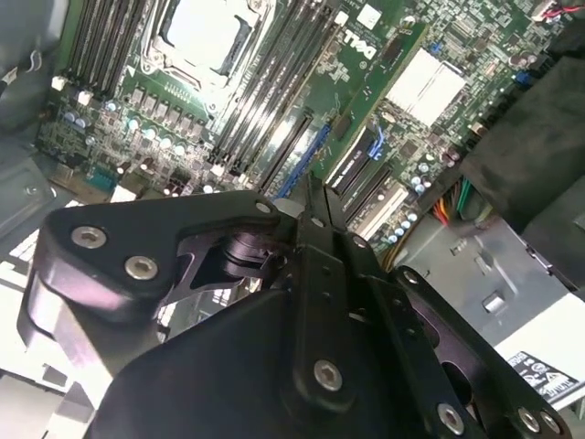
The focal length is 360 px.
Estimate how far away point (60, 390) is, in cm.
44.6
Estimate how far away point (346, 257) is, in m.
0.125
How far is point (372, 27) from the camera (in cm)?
25.6
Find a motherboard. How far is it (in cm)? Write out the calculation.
Location: (179, 98)
Edge pixels: (41, 125), (483, 125)
Span in the image = 483 - 41 = 442 px
Actual span ≈ 36.2 cm
Distance = focal length · actual span / span in the image = 360 · 36.2 / 442 = 29.5 cm
